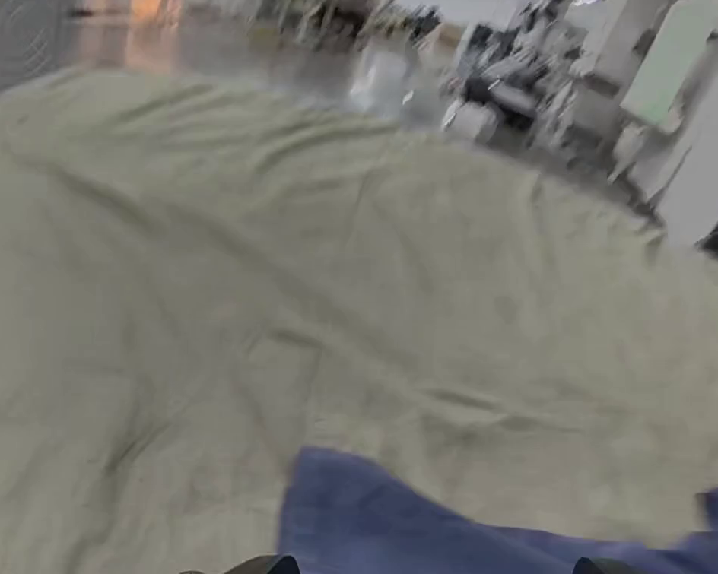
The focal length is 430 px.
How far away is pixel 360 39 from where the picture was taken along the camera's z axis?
18.569ft

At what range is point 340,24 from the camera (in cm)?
524.5

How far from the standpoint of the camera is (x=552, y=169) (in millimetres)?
3131

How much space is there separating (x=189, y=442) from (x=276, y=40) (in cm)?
570.6

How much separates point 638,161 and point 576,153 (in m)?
0.655

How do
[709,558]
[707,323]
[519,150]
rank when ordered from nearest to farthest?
1. [709,558]
2. [707,323]
3. [519,150]

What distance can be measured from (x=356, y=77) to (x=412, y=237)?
390.6 cm

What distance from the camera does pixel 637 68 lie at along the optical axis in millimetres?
4495

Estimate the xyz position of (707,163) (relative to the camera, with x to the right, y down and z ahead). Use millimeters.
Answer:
(2456, -1052, 2417)

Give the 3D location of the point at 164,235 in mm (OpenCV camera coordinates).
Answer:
(-182, -53, 386)

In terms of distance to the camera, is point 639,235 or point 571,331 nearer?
point 571,331

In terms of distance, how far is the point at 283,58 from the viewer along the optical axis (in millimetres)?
4009

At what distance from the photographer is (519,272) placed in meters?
0.491

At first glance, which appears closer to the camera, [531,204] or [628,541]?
[628,541]

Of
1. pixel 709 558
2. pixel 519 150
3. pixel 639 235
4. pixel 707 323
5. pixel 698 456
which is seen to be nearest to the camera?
pixel 709 558

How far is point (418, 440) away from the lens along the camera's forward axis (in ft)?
0.879

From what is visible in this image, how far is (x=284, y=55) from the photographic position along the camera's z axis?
415.9 cm

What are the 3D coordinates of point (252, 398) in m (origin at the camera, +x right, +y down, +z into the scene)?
(-0.070, 0.069, 0.267)

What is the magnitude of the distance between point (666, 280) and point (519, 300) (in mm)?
439

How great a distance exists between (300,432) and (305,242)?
0.217 meters

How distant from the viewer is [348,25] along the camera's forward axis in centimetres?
528.0

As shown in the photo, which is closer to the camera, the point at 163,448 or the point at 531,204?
the point at 163,448

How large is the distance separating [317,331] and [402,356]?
6.8cm
